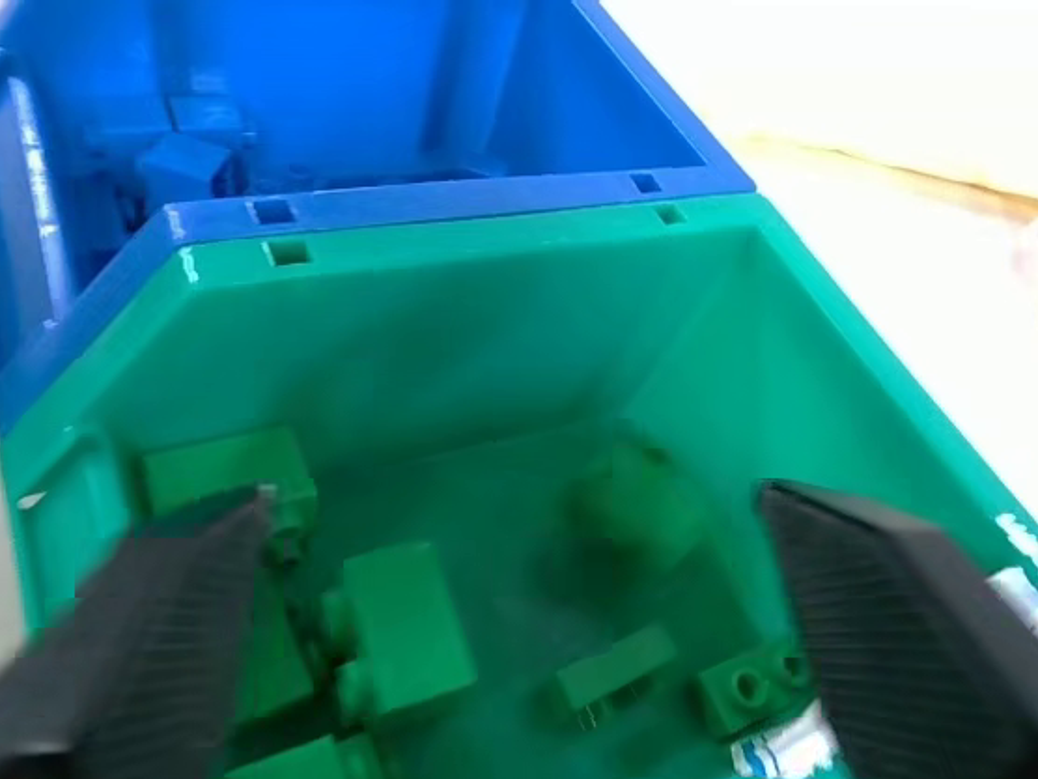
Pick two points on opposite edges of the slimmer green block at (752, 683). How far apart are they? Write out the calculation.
True span ≈ 1.4 cm
Endpoints: (742, 657), (766, 717)
Span in pixels = √((766 − 742)² + (717 − 657)²) = 65 px
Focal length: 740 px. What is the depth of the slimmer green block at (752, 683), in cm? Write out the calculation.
Depth = focal length × true span ÷ span in pixels = 740 × 1.4 ÷ 65 = 15.9 cm
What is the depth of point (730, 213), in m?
0.182
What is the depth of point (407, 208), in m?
0.149
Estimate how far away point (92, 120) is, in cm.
20.6
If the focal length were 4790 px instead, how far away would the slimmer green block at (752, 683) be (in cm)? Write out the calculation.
Depth = focal length × true span ÷ span in pixels = 4790 × 1.4 ÷ 65 = 103.2 cm
